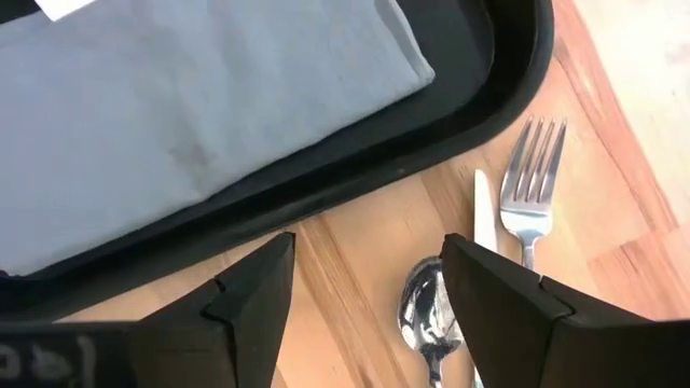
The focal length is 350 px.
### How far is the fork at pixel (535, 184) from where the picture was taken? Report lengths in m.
0.193 meters

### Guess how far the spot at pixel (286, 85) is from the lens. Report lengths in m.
0.190 meters

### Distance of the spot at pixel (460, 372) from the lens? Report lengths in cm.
19.4 centimeters

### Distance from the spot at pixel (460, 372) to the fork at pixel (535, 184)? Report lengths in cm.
11.2 centimeters

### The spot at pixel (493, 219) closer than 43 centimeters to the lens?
yes

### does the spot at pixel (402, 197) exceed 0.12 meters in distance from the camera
yes

